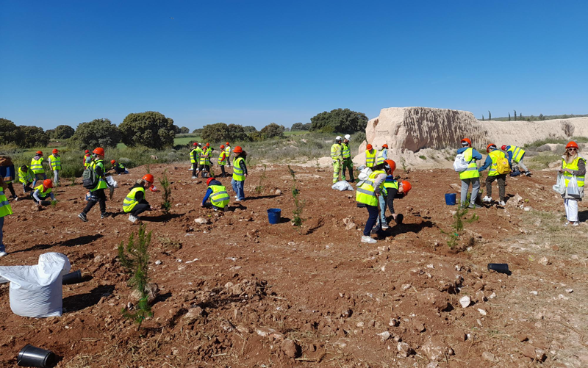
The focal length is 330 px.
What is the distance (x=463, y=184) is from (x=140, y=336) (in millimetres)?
7007

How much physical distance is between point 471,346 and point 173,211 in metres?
7.07

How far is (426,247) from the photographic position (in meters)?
5.67

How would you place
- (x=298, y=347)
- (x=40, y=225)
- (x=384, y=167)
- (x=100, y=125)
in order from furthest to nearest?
(x=100, y=125) > (x=40, y=225) > (x=384, y=167) > (x=298, y=347)

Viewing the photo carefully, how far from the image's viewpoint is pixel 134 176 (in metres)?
15.7

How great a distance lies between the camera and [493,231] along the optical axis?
6.43 m

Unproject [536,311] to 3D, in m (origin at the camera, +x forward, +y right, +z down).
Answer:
(3.64, 2.66, 1.40)

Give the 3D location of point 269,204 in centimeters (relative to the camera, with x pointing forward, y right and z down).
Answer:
(899, -67, 56)

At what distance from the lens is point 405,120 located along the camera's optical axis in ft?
54.3

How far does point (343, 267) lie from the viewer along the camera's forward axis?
4.85 metres

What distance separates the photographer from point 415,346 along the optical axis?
10.4 feet

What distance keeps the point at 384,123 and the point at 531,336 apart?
48.3 feet

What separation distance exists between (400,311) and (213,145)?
36.8 meters

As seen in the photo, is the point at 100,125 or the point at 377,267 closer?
the point at 377,267

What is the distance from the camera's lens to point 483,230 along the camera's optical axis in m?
6.46

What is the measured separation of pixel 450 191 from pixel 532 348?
765 cm

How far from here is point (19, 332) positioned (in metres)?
3.22

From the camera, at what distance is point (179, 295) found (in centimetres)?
397

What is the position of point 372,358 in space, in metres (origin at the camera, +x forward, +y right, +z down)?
(3.00, 0.71, 1.58)

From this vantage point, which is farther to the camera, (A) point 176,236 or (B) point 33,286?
(A) point 176,236

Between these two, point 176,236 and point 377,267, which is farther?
point 176,236

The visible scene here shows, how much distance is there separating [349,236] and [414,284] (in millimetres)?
2171

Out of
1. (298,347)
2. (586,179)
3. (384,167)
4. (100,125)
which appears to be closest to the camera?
(298,347)
